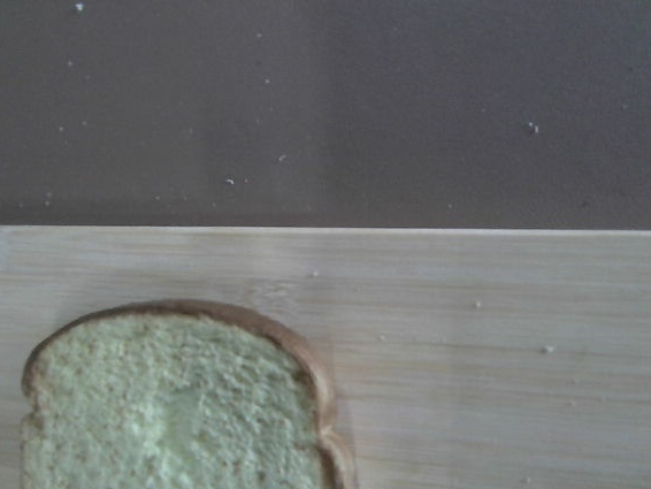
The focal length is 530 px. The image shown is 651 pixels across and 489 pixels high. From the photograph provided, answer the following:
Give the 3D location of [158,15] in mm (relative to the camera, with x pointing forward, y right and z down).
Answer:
(200, -63, -86)

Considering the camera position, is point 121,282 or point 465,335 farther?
point 121,282

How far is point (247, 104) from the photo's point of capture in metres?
0.195

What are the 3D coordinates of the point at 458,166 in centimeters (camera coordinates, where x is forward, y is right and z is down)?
(18.1, 4.5, -2.6)

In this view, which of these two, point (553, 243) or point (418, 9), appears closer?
point (553, 243)

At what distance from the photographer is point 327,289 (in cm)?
17.4

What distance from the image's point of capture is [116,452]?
0.173 meters

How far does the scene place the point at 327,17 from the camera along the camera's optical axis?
0.188 meters

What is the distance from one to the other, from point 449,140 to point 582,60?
0.048 m

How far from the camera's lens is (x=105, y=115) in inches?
8.12

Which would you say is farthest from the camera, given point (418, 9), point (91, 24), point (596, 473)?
point (91, 24)

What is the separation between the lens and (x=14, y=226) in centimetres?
19.9

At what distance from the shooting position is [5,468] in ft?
0.660

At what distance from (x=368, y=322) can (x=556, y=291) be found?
57 mm

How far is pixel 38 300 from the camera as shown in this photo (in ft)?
0.643

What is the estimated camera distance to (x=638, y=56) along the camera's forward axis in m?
0.169

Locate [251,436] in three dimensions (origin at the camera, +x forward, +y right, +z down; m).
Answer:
(0.167, -0.023, 0.060)

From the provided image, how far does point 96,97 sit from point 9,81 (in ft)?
0.133

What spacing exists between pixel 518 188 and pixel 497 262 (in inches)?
1.18

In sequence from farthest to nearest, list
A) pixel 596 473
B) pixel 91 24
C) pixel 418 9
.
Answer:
pixel 91 24 > pixel 418 9 > pixel 596 473

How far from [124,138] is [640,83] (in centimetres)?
18.1

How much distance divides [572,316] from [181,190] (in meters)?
0.141

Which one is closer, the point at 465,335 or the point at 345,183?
the point at 465,335
